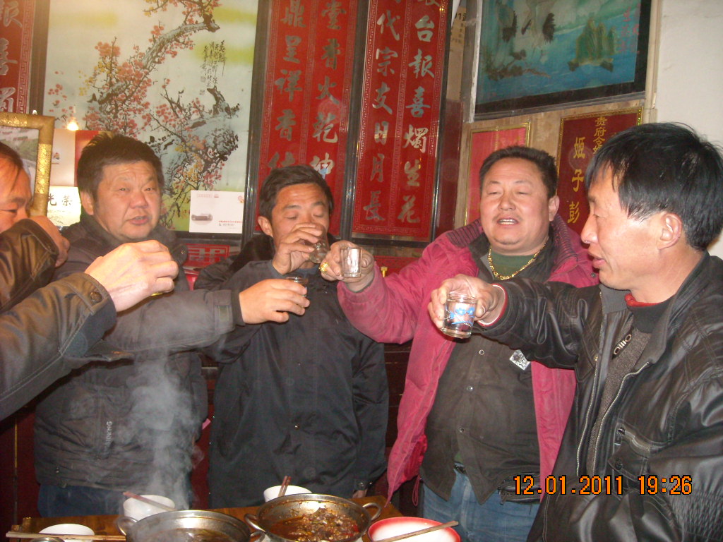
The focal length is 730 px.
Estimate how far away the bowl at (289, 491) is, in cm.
170.0
